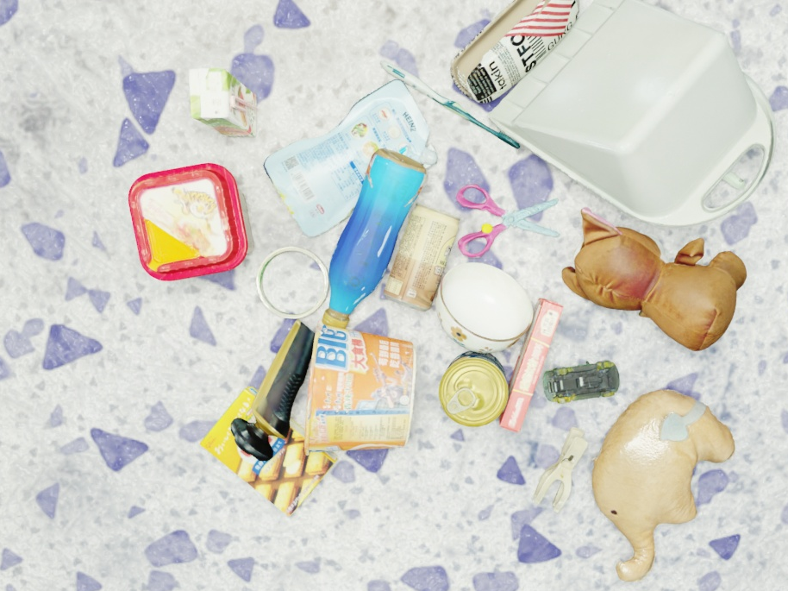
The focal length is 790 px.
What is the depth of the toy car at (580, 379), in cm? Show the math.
Edge pixels: (543, 388), (619, 376)
Real size ~ 9.2 cm
Size in the image = sqrt((619 - 543)**2 + (388 - 376)**2) = 77 px
Distance from the camera = focal length * real size / size in the image = 790 * 9.2 / 77 = 94.4 cm
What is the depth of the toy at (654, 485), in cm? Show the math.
Edge pixels: (715, 415), (618, 577)
Real size ~ 22.1 cm
Size in the image = sqrt((715 - 618)**2 + (577 - 415)**2) = 189 px
Distance from the camera = focal length * real size / size in the image = 790 * 22.1 / 189 = 92.4 cm
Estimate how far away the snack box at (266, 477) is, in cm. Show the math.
Edge pixels: (224, 413), (315, 488)
Real size ~ 14.2 cm
Size in the image = sqrt((315 - 224)**2 + (488 - 413)**2) = 118 px
Distance from the camera = focal length * real size / size in the image = 790 * 14.2 / 118 = 95.1 cm
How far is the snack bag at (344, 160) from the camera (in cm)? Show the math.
Edge pixels: (283, 203), (423, 116)
Real size ~ 19.2 cm
Size in the image = sqrt((423 - 283)**2 + (203 - 116)**2) = 165 px
Distance from the camera = focal length * real size / size in the image = 790 * 19.2 / 165 = 91.9 cm
